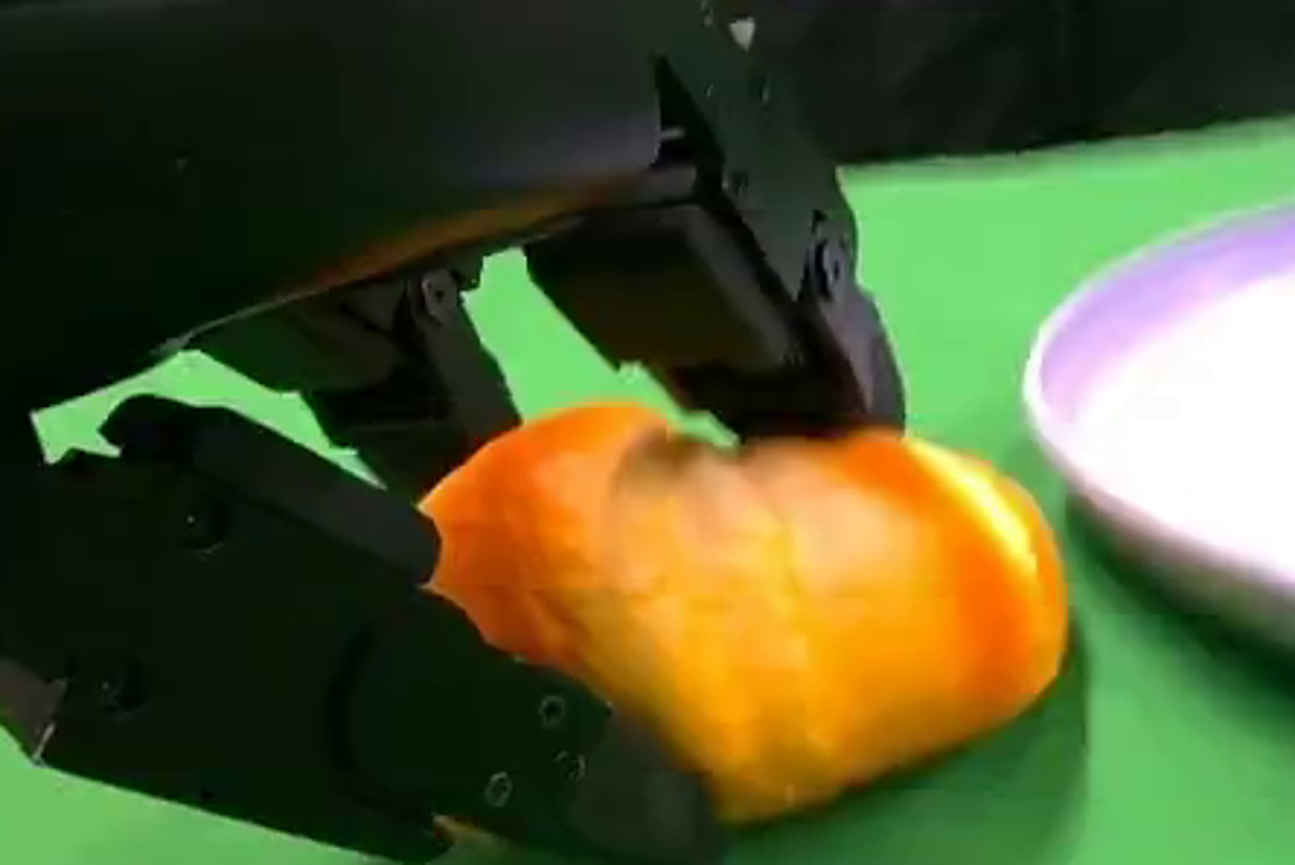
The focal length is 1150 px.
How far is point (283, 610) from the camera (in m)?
0.099
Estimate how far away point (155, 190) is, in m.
0.061
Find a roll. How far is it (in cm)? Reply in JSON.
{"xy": [755, 610], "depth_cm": 13.2}
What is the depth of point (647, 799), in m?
0.129
